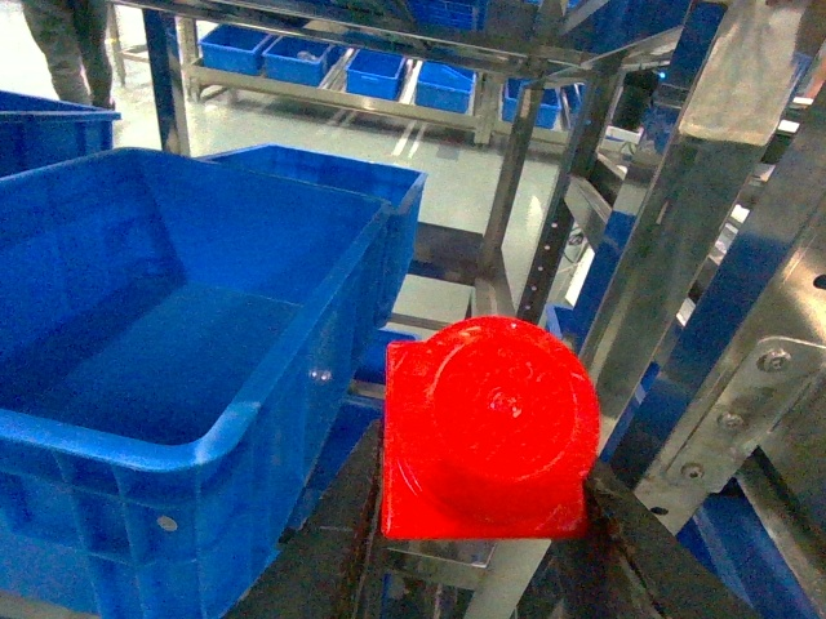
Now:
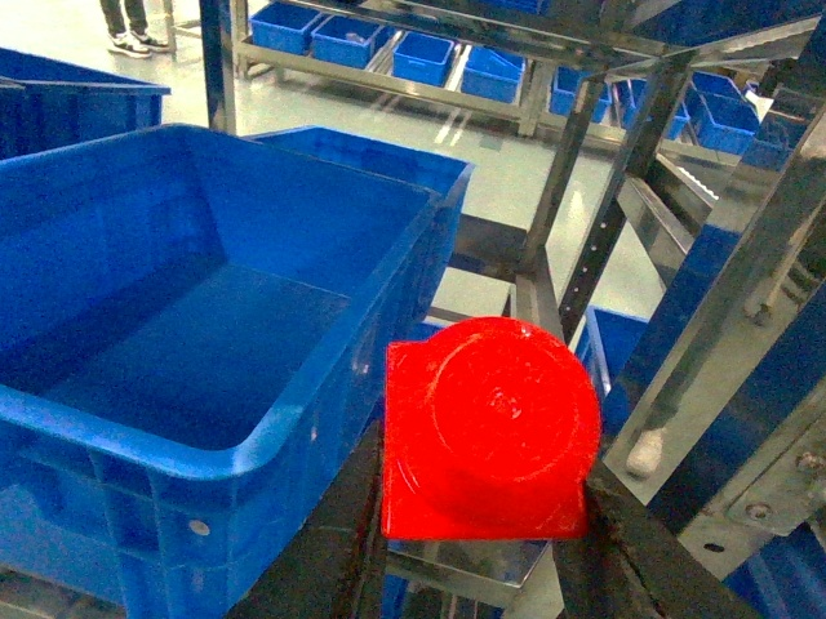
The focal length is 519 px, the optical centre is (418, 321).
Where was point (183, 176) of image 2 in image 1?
[137, 198]
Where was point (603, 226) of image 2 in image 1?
[554, 225]
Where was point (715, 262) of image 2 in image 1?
[621, 243]
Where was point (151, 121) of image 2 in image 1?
[102, 146]
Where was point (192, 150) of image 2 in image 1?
[145, 173]
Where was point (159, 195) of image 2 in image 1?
[113, 218]
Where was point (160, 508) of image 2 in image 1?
[128, 506]
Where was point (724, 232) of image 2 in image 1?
[625, 216]
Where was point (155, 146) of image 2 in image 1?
[107, 171]
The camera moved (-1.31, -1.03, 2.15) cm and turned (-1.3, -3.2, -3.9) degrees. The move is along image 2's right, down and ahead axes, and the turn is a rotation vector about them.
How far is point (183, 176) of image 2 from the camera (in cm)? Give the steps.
In image 1: (137, 198)
Lens distortion: small
Corrected for the turn = (137, 198) rotated by (1.3, 3.2, 3.9) degrees = (181, 172)
Parallax in y = 172 − 176 = -4 px, too small to triangulate
Depth by eye ≈ 60.9 cm
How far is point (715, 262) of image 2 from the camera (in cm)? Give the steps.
In image 1: (621, 243)
Lens distortion: small
Corrected for the turn = (621, 243) rotated by (1.3, 3.2, 3.9) degrees = (661, 244)
Parallax in x = 661 − 715 = -54 px
Pixels from centre = 661 − 418 = 243 px
Depth = (focal length × move right − pixels from centre × move ahead) / parallax = (519 × (-1.31) − 243 × 2.15) / (-54) = (-679.89 − 522.45) / (-54) = -1202.34 / (-54) = 22.3 cm
